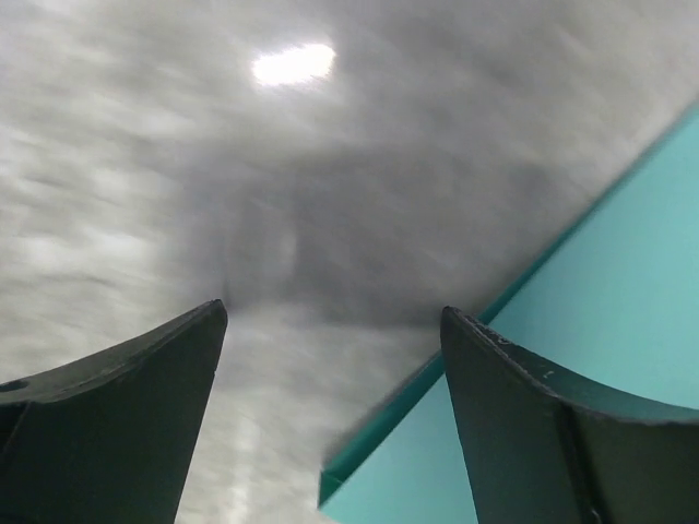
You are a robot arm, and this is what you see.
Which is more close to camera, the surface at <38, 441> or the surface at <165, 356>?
surface at <38, 441>

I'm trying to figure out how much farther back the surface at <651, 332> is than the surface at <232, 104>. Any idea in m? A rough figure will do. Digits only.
0.02

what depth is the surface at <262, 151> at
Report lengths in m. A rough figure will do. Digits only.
0.13

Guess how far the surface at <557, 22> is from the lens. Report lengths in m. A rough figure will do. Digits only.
0.11

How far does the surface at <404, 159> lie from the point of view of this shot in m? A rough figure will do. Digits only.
0.13

